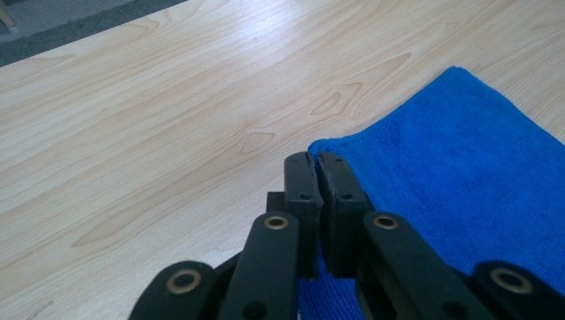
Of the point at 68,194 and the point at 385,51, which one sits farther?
the point at 385,51

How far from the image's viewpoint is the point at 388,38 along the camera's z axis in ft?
0.98

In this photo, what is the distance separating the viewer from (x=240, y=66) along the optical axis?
0.27 meters

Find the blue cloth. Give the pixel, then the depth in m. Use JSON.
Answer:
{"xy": [460, 180], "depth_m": 0.226}

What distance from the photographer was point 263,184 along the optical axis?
214mm

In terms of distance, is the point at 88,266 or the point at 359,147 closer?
the point at 88,266

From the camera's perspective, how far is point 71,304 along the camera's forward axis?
17.0 centimetres

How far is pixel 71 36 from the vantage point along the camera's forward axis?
1.06 metres

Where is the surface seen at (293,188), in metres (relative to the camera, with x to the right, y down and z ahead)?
(0.003, 0.009, 0.087)

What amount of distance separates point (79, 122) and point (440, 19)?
0.37 metres

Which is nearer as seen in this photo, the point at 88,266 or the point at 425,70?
the point at 88,266

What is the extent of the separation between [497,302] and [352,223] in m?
0.04

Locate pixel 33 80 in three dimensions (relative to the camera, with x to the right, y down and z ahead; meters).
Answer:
(-0.211, -0.067, 0.243)

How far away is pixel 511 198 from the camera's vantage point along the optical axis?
0.22 metres

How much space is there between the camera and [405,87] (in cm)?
26.9

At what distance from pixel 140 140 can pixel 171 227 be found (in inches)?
2.98

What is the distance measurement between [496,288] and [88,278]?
0.681 feet

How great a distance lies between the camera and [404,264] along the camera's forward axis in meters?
0.06
